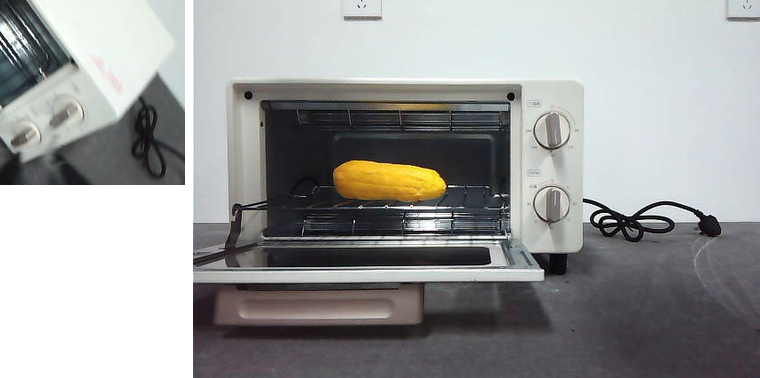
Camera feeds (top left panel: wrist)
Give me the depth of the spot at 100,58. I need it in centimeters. It's roughly 36.4 centimeters from the lens.
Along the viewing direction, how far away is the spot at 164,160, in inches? 26.7 inches.
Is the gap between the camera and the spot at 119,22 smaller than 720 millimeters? yes
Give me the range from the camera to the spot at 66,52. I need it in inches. Estimated at 13.5 inches.
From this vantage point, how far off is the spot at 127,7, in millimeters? About 450 millimeters from the camera.
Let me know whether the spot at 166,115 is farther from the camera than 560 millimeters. yes
